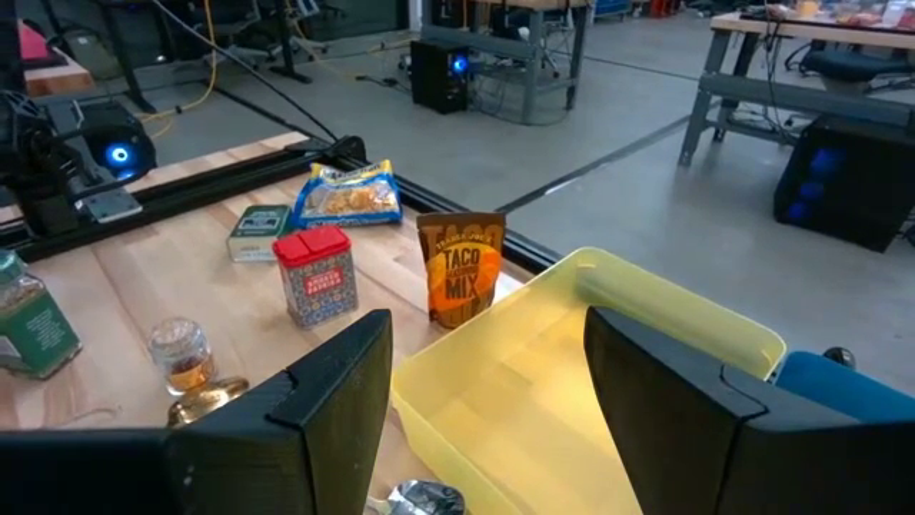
**Question:** Move the red tin at (316, 276), not the camera: which way, horizontally, gets it centred in the image?
**Answer:** right

**Question:** Given a 20 cm finger opening, is the red tin at (316, 276) narrow enough? (Y/N)
**Answer:** Y

**Question:** In camera-relative terms, what left/right, up/down and forward/back movement carries the yellow bin at (574, 375) to the position of the red tin at (316, 276)?
**Answer:** 23.3 cm to the left / 8.6 cm up / 1.9 cm forward

**Question:** From the camera's view, to reach the taco mix packet, which way must the red tin at (316, 276) travel horizontally?
**Answer:** right

**Question:** With respect to the picture, does the yellow bin at (574, 375) head down or up to reach the taco mix packet?
**Answer:** up

